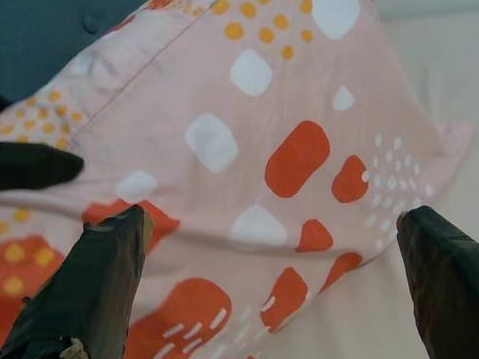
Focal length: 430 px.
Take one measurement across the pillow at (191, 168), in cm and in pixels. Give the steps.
True size: about 29.5 cm
Edges: (93, 45), (304, 308)
Apparent size = sqrt((304 - 93)^2 + (308 - 45)^2) = 337 px
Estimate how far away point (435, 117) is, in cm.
59.9
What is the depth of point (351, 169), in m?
0.406
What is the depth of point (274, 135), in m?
0.348
